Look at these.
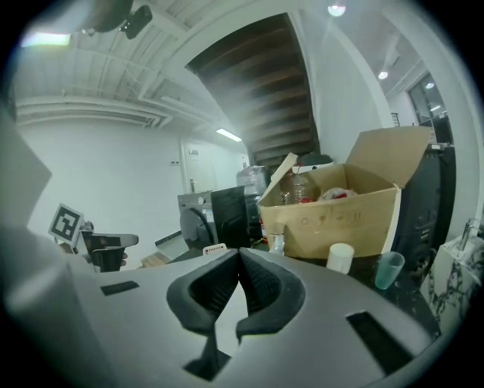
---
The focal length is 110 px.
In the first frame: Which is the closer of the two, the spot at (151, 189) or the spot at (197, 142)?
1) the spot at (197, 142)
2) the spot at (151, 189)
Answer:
2
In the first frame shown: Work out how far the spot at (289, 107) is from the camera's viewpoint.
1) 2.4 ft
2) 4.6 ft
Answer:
2
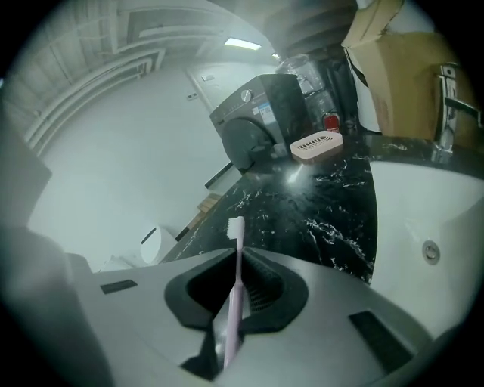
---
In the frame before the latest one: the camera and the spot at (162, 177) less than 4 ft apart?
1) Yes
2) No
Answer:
2
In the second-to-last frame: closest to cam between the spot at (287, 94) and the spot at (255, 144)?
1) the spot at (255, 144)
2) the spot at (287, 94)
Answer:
2
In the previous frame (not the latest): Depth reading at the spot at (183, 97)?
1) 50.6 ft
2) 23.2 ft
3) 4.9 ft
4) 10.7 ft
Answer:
3
